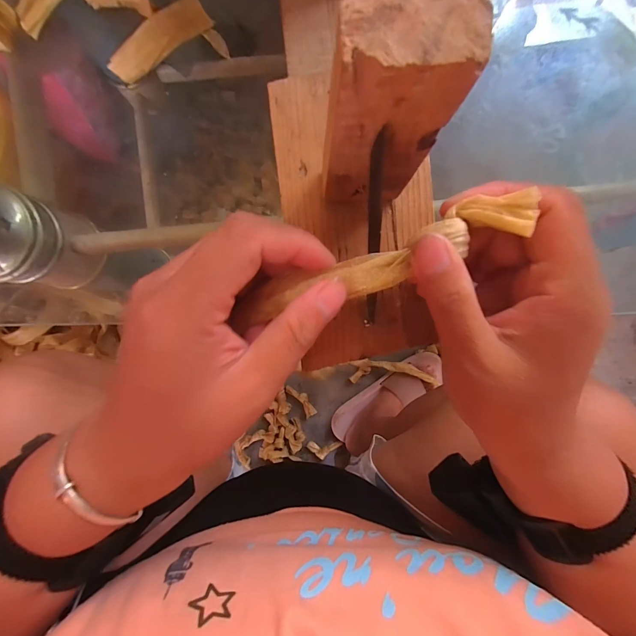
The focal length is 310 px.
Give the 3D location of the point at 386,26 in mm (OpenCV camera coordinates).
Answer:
(19, -80, 88)

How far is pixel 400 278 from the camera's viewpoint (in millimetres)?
147

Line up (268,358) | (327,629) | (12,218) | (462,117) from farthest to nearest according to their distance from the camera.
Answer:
(12,218) → (462,117) → (327,629) → (268,358)

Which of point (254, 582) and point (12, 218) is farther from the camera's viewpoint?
point (12, 218)

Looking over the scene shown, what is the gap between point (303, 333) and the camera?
0.430 feet

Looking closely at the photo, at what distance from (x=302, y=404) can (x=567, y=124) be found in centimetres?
57.2

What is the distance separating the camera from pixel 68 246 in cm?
29.8

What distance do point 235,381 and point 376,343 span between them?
0.09m

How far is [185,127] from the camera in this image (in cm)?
61.3

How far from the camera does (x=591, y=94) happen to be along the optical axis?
218 millimetres

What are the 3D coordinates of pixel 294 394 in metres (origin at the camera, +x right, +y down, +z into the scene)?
(-0.049, 0.162, 0.651)

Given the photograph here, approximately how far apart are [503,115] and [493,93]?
0.050ft

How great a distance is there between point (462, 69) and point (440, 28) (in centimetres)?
1.2

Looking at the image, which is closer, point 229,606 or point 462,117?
point 229,606

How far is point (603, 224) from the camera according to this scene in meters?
0.45

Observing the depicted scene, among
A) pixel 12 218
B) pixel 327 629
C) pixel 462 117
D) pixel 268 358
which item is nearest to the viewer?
pixel 268 358

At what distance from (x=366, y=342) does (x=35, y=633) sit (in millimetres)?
237

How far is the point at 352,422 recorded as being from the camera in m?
0.64

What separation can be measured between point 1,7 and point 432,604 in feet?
1.38

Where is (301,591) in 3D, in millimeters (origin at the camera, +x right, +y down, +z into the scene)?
(-9, 150, 169)

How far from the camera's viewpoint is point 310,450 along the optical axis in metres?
0.65

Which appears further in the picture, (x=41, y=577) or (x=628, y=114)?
(x=628, y=114)

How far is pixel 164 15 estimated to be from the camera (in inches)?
8.12
